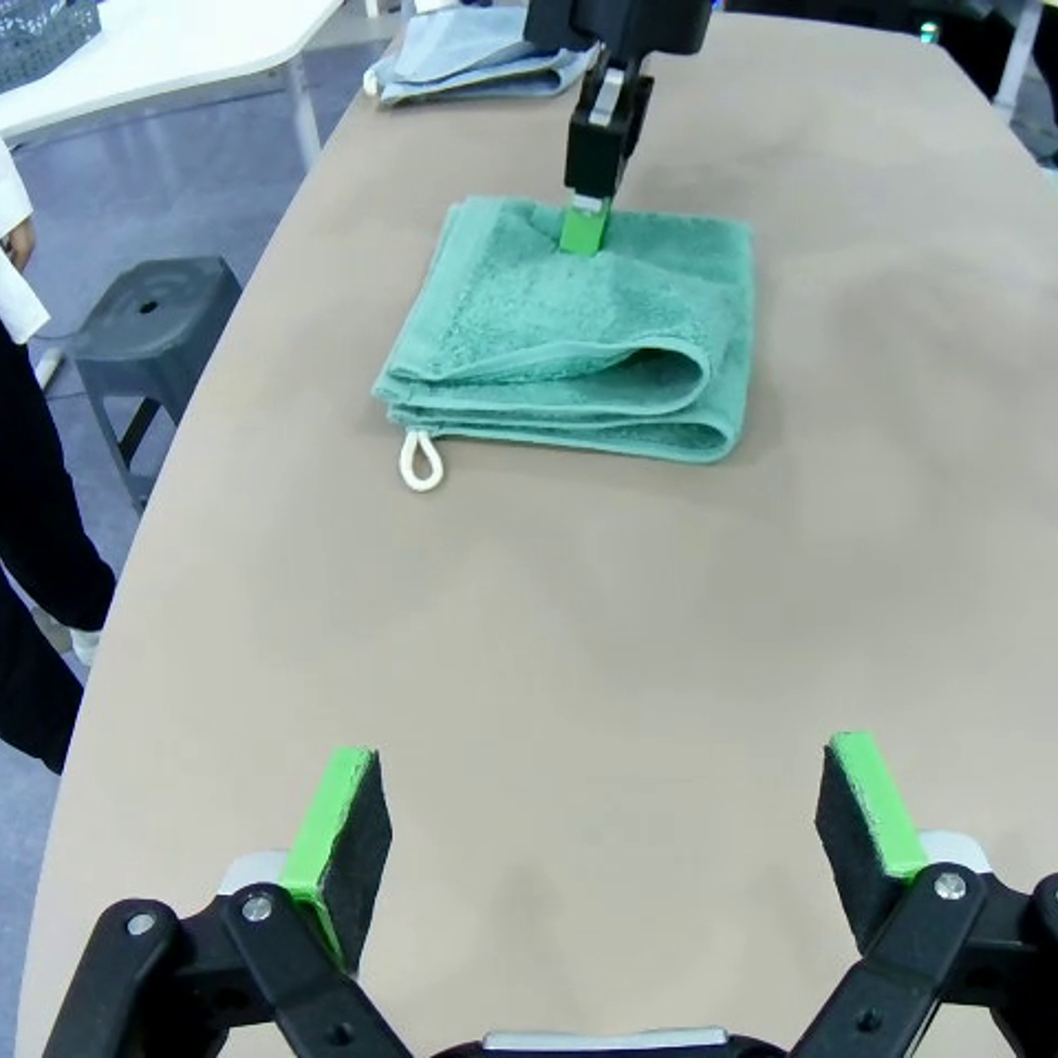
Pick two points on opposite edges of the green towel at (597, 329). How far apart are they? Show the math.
Physical size ≈ 17.5 cm
Edge pixels: (412, 310), (752, 345)
Size in pixels = √((752 - 412)² + (345 - 310)²) = 342 px
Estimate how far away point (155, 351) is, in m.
1.102
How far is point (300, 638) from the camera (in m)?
0.317
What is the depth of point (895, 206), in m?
0.508
